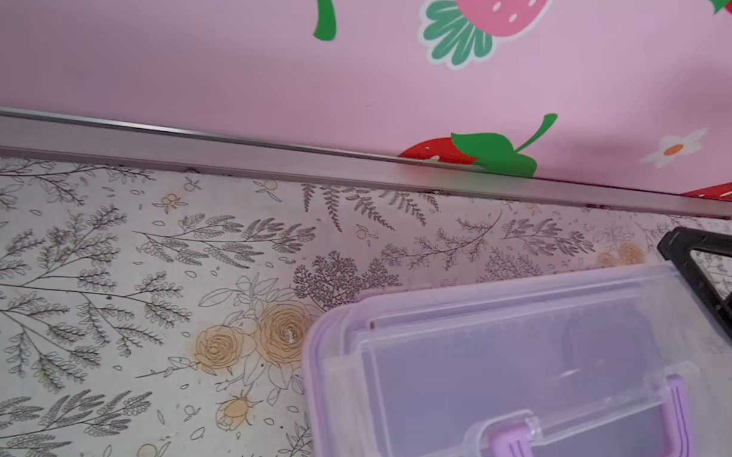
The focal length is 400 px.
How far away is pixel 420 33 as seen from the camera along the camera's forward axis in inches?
10.65

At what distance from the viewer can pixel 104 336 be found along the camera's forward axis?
0.838 ft

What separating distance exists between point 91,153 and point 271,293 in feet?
0.460

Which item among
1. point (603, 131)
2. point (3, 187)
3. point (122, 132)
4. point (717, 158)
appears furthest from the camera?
point (717, 158)

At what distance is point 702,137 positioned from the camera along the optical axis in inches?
14.79

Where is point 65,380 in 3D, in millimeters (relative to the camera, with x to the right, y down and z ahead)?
(-164, 81, 242)

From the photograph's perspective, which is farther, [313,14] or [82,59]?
[82,59]

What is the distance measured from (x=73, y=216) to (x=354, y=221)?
0.569ft

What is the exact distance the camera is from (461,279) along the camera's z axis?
32.8 cm

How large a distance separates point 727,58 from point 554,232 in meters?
0.179

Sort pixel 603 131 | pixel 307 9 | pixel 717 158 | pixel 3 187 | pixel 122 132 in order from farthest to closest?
1. pixel 717 158
2. pixel 603 131
3. pixel 122 132
4. pixel 3 187
5. pixel 307 9

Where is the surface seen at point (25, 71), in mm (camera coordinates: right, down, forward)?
(-195, -82, 286)

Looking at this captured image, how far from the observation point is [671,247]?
0.222 meters

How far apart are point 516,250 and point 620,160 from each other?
164mm

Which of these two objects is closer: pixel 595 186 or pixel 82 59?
pixel 82 59

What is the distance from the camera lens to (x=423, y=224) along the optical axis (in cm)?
34.0

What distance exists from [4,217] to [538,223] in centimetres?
38.6

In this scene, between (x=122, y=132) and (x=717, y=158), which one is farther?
(x=717, y=158)

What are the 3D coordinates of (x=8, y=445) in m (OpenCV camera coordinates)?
(-0.183, 0.107, 0.225)

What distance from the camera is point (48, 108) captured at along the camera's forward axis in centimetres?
31.2

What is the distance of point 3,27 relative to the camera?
10.33 inches

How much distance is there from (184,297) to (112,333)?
41 millimetres

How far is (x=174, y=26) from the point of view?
0.866 feet
